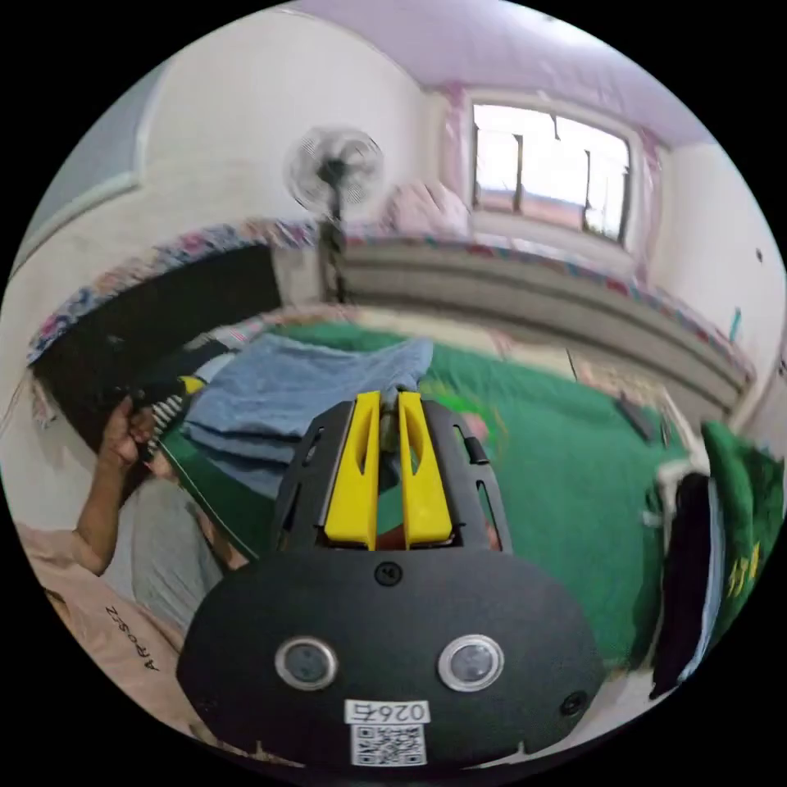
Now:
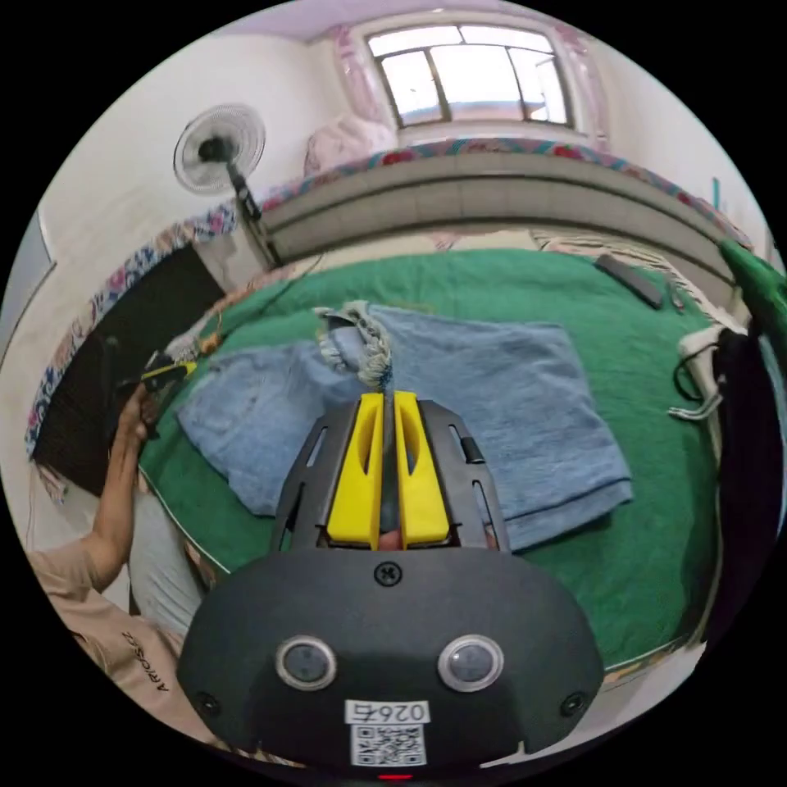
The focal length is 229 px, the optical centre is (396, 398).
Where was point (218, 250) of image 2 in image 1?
[288, 260]
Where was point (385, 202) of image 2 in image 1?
[454, 281]
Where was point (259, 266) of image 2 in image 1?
[318, 291]
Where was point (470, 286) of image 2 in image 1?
[537, 400]
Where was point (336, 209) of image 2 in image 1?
[408, 270]
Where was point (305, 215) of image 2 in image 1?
[378, 263]
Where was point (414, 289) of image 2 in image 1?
[495, 389]
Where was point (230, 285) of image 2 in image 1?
[289, 299]
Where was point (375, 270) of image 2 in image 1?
[459, 357]
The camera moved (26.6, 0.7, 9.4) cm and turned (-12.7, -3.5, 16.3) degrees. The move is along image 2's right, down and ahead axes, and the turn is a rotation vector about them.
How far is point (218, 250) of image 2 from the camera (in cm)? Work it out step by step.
In image 1: (288, 260)
Lens distortion: too large to triangulate
Depth by eye ≈ 119.0 cm
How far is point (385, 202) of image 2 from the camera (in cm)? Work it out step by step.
In image 1: (454, 281)
Lens distortion: too large to triangulate
Depth by eye ≈ 113.7 cm
